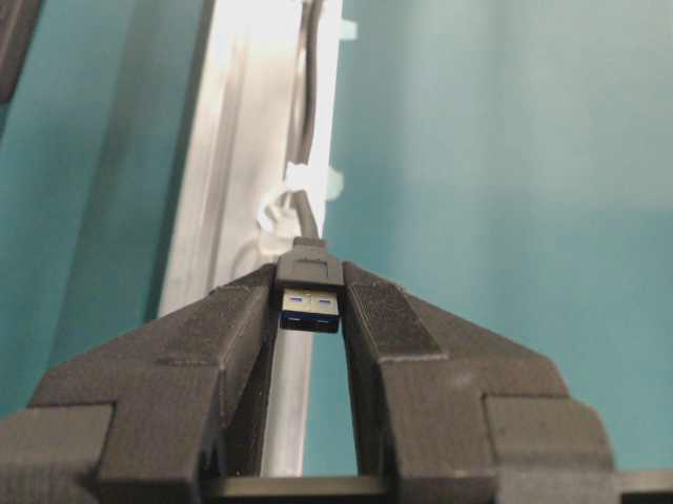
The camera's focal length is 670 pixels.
<question>what is distance between point (x=405, y=129) and the USB plug seen at (x=310, y=295)
In centimeters, please. Digits only.</question>
<answer>19.7</answer>
<question>what is distance between point (x=311, y=273) and point (x=515, y=81)
In centimeters, please. Digits only.</question>
<answer>24.1</answer>
<question>what is distance between point (x=530, y=339) and point (x=157, y=246)
In centimeters, please. Digits only.</question>
<answer>16.8</answer>
<question>what is distance between point (x=589, y=42) and point (x=317, y=168)
In centimeters, please. Digits only.</question>
<answer>18.2</answer>
<question>Need depth of point (x=530, y=339) from the camera. In centimeters, please. Digits only.</question>
<answer>29.4</answer>
<question>How far from the camera would you say the USB plug seen at (x=310, y=295) is (centimeters)? Digits only.</question>
<answer>15.0</answer>
<question>Depth reading at point (x=317, y=168) (centimeters)? Digits only.</question>
<answer>30.0</answer>
<question>Which object has the greater depth, point (x=515, y=81) or point (x=311, y=273)?</question>
<answer>point (x=515, y=81)</answer>
